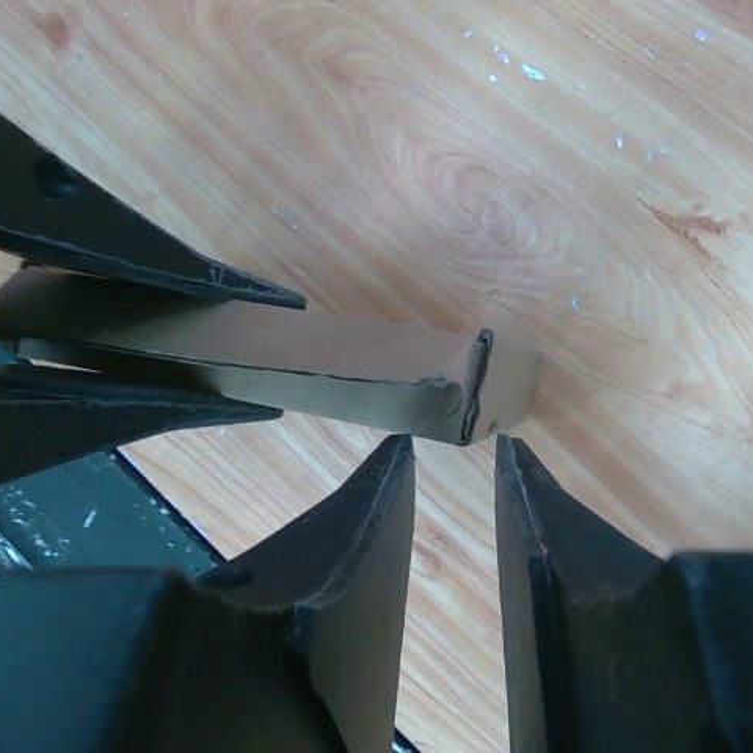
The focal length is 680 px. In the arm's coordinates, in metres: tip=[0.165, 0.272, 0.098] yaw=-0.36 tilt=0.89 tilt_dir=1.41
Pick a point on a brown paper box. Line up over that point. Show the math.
Brown paper box: pixel (411, 380)
Where the gripper would land: (431, 452)
Offset right in the picture ~ 0.000 m
Offset up in the picture ~ 0.016 m
Picture right, in the arm's axes = (cos(yaw), sin(yaw)) = (cos(-0.36), sin(-0.36)) = (0.936, -0.352)
Picture up, in the arm's axes = (-sin(yaw), cos(yaw)) = (0.352, 0.936)
Move = offset right * picture right + offset up * picture up = 0.000 * (0.936, -0.352) + 0.016 * (0.352, 0.936) = (0.006, 0.015) m
Goal = tip + move = (0.165, 0.272) + (0.006, 0.015) = (0.171, 0.287) m
Distance to move = sqrt(0.006**2 + 0.015**2) = 0.016 m
Lined up before the move (within 0.02 m)? 0.016 < 0.02, so yes
